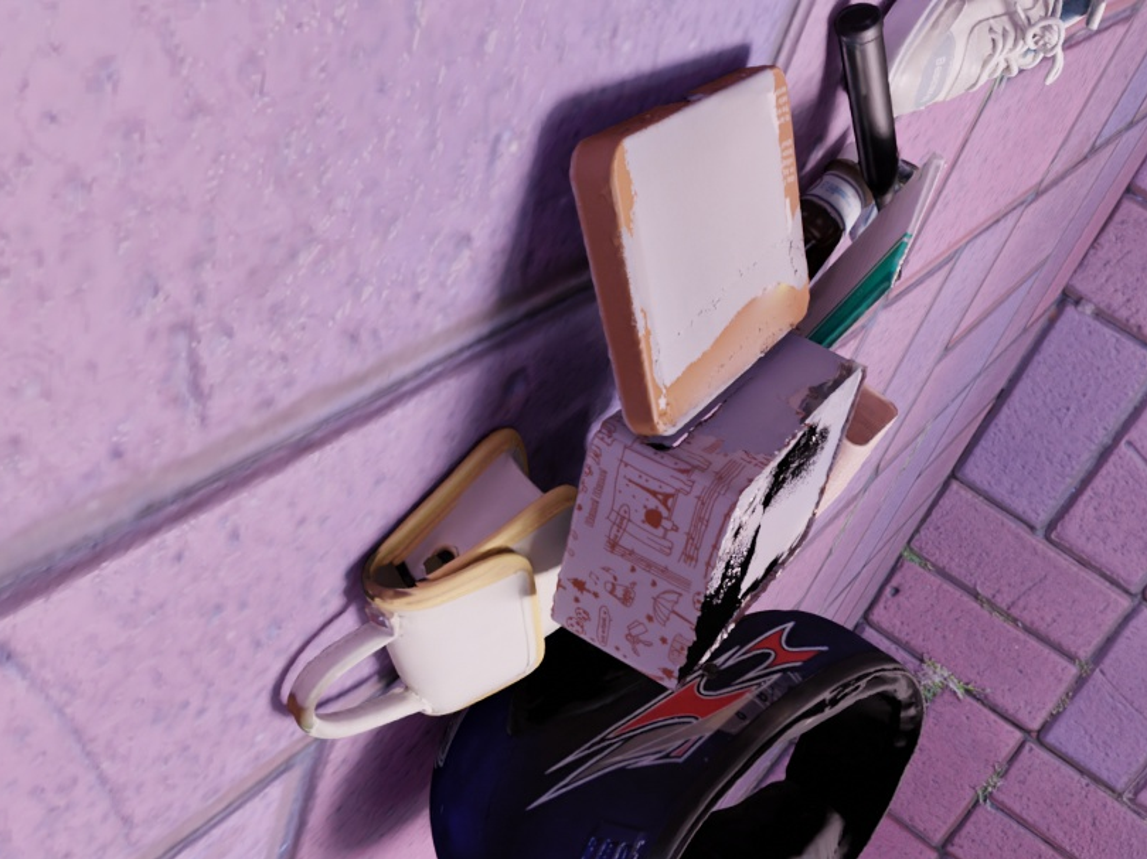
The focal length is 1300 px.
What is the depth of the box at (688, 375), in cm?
63.4
